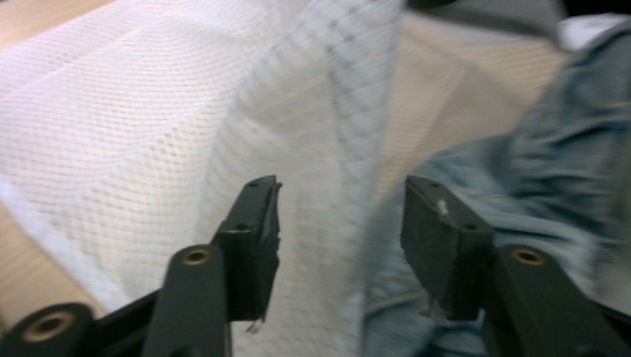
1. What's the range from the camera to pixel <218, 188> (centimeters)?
21.7 cm, roughly.
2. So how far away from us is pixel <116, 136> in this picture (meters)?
0.241 m, roughly.
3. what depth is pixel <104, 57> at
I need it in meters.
The depth is 0.290 m.
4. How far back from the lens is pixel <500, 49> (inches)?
That's 11.8 in.
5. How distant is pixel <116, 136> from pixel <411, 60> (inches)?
About 10.0 in, straight-line.
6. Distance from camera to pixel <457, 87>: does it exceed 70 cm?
No
